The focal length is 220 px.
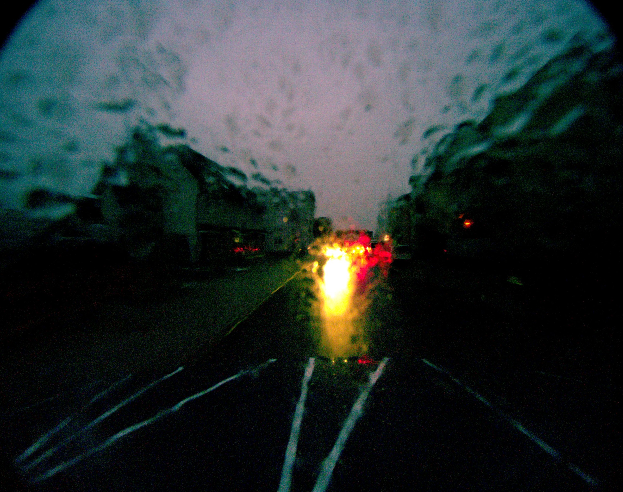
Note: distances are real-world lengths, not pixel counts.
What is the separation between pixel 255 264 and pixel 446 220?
17.0 metres

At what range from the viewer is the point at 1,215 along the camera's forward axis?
8.27 m

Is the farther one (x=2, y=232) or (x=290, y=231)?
(x=290, y=231)

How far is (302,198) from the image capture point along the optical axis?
40.9 meters

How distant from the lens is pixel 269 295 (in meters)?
7.74

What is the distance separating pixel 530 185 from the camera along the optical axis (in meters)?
12.7

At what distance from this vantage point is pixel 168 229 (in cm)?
1997

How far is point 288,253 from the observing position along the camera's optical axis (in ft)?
125

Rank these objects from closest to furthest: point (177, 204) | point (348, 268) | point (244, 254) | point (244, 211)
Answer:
point (348, 268) < point (177, 204) < point (244, 254) < point (244, 211)

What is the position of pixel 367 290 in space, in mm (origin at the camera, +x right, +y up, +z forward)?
(2140, -1642, 8514)

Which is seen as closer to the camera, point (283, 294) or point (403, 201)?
point (283, 294)

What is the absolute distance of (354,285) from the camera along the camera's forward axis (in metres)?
9.81

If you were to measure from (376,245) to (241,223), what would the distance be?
20.0m

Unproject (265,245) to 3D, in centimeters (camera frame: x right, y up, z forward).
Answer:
(-834, 56, 3900)

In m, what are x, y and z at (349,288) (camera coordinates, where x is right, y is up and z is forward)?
(1.50, -1.65, 8.93)

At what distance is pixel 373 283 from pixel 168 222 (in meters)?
19.2

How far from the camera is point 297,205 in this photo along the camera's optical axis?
40.7 metres

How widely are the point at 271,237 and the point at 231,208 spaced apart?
15.0 m

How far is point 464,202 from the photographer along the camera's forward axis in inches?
514

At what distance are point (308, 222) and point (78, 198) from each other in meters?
52.2

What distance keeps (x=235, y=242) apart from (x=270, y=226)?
562 inches

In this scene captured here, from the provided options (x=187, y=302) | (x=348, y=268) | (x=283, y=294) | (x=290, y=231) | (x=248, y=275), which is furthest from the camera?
(x=290, y=231)

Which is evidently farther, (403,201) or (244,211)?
(403,201)
